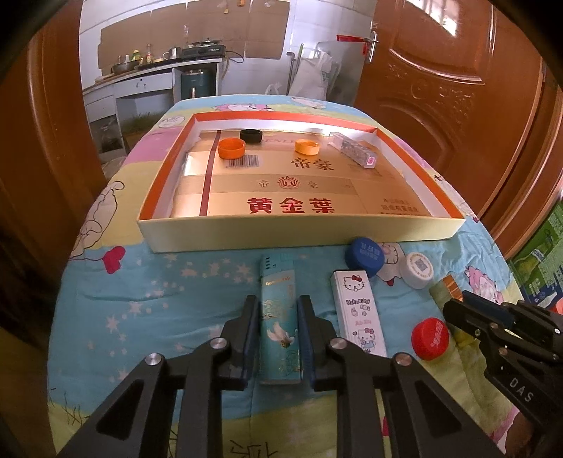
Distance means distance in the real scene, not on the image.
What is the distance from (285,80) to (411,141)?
5.012 ft

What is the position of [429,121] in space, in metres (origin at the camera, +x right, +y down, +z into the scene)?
(0.512, -0.427, 0.510)

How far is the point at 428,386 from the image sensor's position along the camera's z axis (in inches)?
1.77

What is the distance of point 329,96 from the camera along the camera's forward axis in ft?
4.383

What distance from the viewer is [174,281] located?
127mm

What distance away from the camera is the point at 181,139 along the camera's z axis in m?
0.205

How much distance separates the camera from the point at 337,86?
1259mm

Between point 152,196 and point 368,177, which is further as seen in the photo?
point 368,177

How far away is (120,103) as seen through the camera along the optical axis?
1.064 m

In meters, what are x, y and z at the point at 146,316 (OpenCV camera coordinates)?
(-0.081, 0.043, 0.109)

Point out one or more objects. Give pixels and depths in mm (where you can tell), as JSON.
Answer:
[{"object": "white cap", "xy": [419, 270], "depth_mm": 144}, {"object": "red cap", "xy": [431, 338], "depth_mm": 108}, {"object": "clear lighter", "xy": [354, 150]}, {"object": "shallow orange-rimmed box", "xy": [299, 234], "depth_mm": 148}, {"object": "teal flower-print lighter", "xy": [280, 314], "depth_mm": 111}, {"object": "black cap", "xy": [251, 135], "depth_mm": 247}]

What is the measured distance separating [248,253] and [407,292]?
0.124 meters

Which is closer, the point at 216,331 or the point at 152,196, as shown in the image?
the point at 216,331

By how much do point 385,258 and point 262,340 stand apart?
118 millimetres

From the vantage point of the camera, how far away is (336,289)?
13.3 cm

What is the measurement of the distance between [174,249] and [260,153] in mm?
152

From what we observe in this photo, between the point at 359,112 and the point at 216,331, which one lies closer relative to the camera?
the point at 216,331

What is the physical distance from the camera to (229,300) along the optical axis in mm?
126
